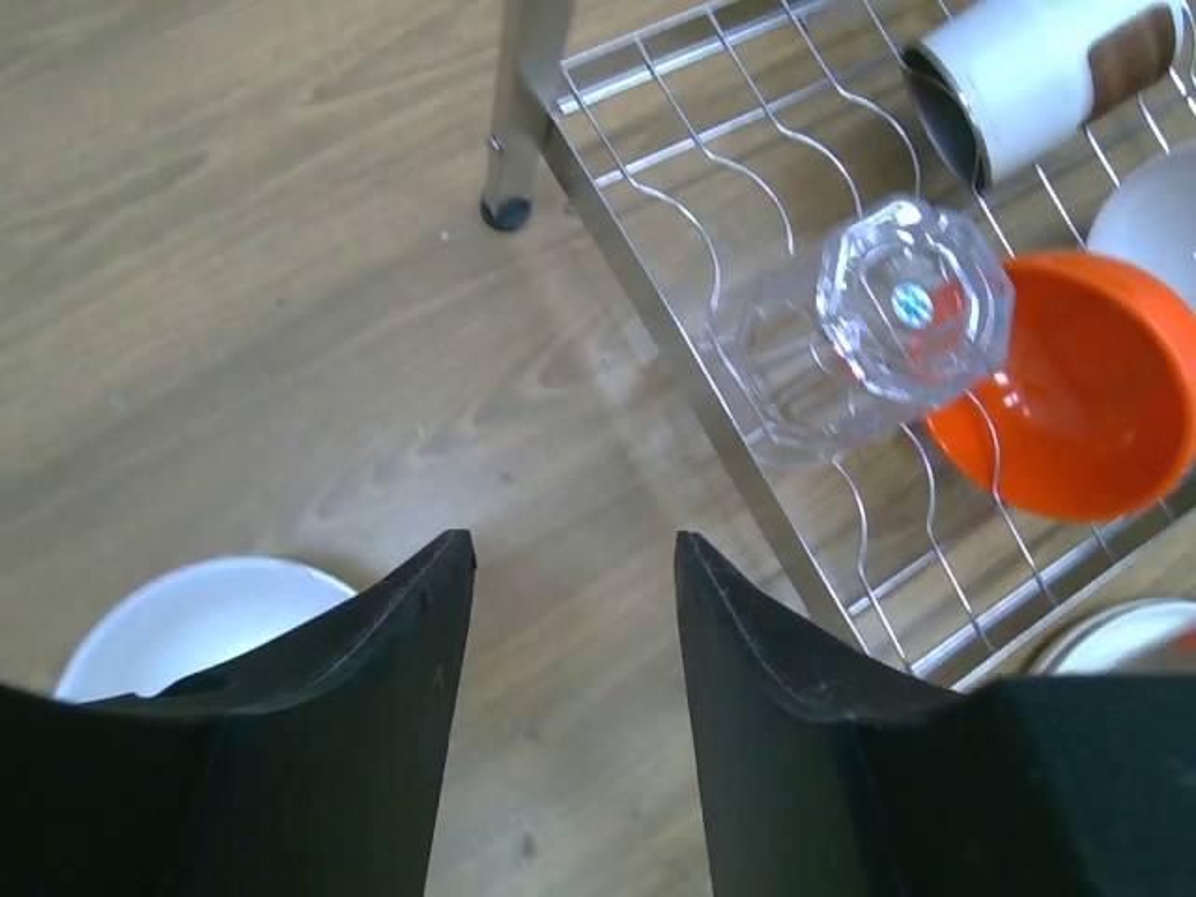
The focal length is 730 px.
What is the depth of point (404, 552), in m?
0.317
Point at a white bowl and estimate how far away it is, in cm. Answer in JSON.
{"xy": [210, 612], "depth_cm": 26.2}
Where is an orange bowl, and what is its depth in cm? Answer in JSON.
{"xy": [1090, 402], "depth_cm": 27.9}
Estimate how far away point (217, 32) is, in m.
0.331
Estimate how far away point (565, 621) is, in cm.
32.5
